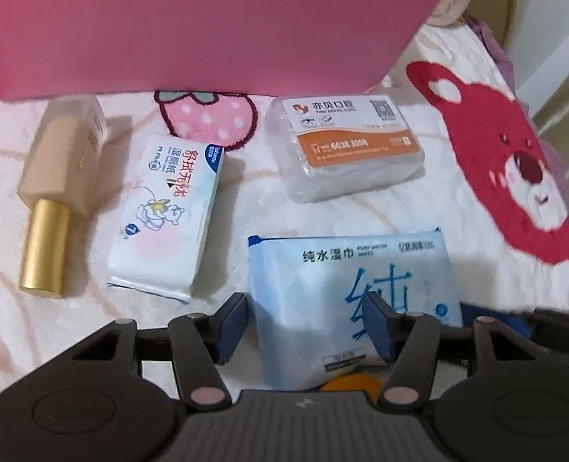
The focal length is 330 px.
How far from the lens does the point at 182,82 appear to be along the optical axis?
196mm

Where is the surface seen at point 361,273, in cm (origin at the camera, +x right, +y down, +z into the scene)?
(3.8, 2.1, 15.7)

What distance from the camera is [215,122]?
7.98 inches

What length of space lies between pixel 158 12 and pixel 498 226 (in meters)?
0.289

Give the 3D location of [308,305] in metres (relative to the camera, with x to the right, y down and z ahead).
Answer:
(0.011, 0.033, 0.146)

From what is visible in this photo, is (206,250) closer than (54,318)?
No

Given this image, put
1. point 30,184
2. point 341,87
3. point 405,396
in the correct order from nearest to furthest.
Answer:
point 405,396 < point 30,184 < point 341,87

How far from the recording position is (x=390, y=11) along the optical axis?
5.98 inches

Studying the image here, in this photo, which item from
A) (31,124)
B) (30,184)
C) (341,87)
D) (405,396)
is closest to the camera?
(405,396)

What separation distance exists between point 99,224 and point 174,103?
0.096m

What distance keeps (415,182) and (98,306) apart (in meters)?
0.218

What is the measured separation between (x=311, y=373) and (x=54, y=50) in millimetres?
216

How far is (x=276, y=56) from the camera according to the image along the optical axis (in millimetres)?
187

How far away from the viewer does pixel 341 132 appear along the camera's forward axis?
0.189 metres

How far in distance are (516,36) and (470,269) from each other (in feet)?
2.432

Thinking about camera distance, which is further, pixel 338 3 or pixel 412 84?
pixel 412 84

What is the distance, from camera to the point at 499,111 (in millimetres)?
295

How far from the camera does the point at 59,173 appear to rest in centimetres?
13.3

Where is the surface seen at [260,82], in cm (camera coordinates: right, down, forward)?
(-1.8, -10.1, 20.9)

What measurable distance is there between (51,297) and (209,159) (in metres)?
0.110

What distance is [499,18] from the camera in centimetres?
46.7

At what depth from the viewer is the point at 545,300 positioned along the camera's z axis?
0.222 metres
